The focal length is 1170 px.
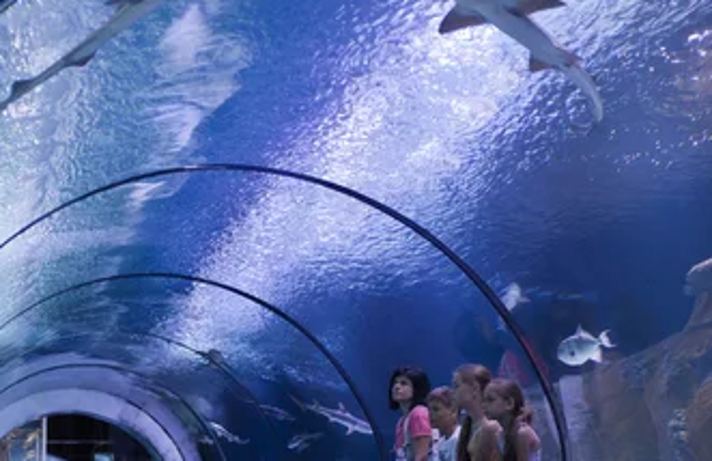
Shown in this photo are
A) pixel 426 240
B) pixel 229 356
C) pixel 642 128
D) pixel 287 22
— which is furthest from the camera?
pixel 229 356

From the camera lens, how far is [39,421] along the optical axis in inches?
1244

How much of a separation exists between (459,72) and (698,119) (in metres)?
1.85

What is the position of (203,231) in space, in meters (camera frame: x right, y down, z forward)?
(-1.68, 0.01, 12.87)

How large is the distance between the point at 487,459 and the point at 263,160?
393cm

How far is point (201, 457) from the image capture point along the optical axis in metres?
26.1

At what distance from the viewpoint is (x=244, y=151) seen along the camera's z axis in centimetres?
1029

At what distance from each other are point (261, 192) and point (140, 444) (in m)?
19.8

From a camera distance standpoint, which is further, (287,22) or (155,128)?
(155,128)

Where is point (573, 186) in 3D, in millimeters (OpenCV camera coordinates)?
(1843, -374, 10280)

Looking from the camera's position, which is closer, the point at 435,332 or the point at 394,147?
the point at 394,147

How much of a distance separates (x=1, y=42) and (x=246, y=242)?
663cm

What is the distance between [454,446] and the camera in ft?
27.2

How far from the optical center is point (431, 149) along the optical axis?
1011cm

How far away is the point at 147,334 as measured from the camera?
19.1 m

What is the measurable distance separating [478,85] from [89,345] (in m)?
13.0

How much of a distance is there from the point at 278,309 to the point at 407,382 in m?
6.46

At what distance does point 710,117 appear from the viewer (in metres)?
9.08

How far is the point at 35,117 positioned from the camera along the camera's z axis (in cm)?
815

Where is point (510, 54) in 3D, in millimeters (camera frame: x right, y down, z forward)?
(1093, -1246, 8547)

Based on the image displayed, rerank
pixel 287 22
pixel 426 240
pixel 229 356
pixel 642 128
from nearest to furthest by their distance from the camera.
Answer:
pixel 287 22, pixel 642 128, pixel 426 240, pixel 229 356

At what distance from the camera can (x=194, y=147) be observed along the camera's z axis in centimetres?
1007

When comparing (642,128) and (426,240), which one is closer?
(642,128)
